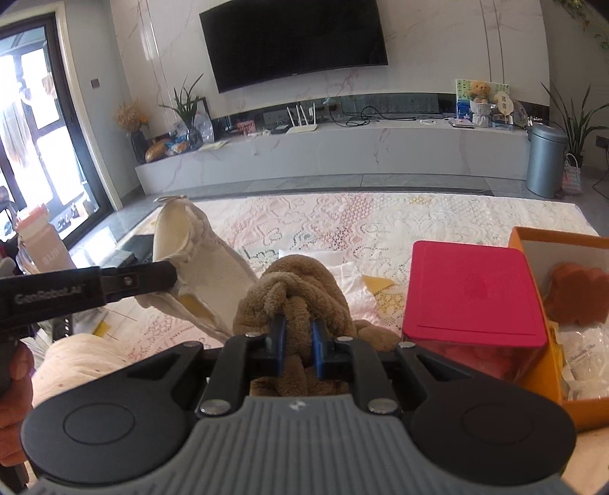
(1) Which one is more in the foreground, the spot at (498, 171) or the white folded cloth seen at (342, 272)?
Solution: The white folded cloth seen at (342, 272).
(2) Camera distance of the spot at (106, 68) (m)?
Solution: 1.78 m, roughly.
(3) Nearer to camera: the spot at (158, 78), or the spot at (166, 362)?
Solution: The spot at (166, 362), by the look of it.
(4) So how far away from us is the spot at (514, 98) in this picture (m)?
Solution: Depth: 1.25 m.
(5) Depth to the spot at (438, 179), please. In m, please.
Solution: It's roughly 1.55 m from the lens.
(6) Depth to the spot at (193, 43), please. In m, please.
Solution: Close to 1.63 m.
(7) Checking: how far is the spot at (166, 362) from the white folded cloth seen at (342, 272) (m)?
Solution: About 0.30 m.
